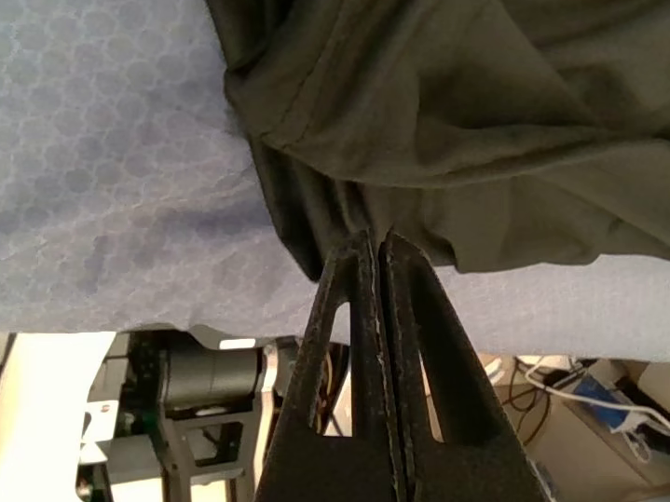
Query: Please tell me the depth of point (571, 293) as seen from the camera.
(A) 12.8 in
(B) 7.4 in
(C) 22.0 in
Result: (A)
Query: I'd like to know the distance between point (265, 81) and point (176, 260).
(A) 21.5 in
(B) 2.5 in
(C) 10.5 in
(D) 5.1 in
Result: (B)
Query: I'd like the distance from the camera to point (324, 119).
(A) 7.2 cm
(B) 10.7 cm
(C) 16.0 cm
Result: (C)
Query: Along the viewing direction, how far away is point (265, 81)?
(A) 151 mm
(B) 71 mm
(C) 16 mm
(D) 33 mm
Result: (A)
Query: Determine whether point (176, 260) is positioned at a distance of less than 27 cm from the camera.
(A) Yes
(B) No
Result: (A)
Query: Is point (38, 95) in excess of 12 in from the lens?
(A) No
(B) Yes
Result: (A)
